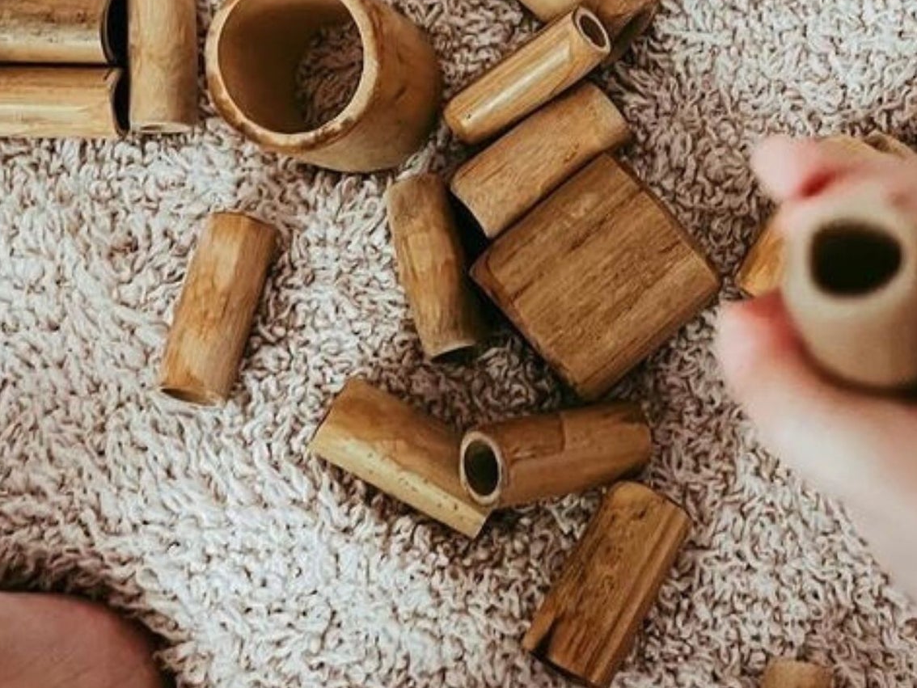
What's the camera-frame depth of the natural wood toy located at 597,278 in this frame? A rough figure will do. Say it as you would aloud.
fifty-five centimetres
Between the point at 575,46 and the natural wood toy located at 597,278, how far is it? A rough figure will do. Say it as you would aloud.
five centimetres
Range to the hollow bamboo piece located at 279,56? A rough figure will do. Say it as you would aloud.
fifty-seven centimetres
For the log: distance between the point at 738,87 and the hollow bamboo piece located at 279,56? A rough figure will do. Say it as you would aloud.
eleven centimetres
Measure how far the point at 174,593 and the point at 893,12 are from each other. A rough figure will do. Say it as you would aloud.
twenty-two centimetres
